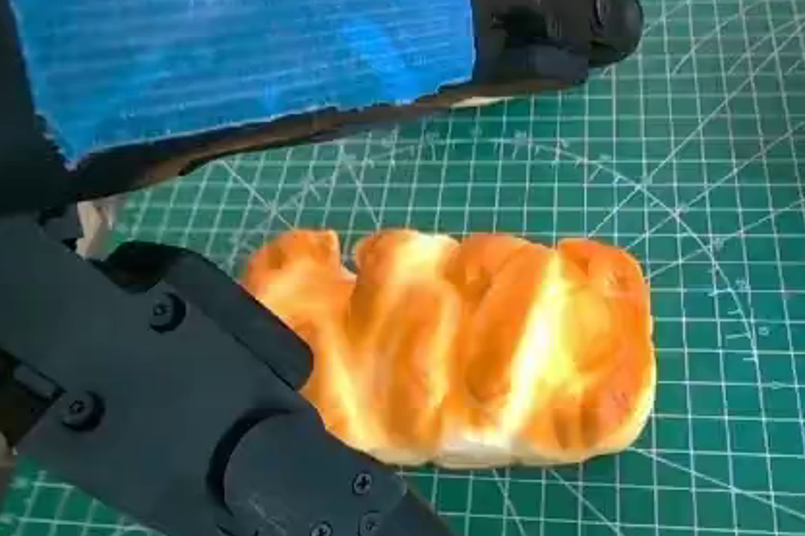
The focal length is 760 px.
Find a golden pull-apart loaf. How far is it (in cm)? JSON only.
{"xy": [482, 349], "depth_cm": 17.6}
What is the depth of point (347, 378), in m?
0.18
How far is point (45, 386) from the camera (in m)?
0.07
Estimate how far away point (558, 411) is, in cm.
17.5
